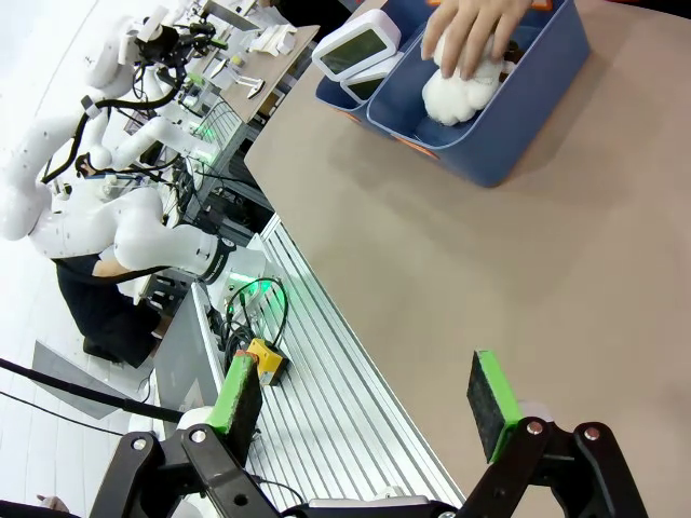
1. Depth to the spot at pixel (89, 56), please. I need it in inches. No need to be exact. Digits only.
24
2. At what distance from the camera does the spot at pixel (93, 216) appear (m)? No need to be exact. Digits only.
0.75
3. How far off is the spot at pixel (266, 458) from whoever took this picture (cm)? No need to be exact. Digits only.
76
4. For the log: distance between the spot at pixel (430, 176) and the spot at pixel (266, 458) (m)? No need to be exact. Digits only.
0.65
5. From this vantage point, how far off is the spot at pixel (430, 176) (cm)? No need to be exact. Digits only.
50
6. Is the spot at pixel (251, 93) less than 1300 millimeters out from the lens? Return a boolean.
False
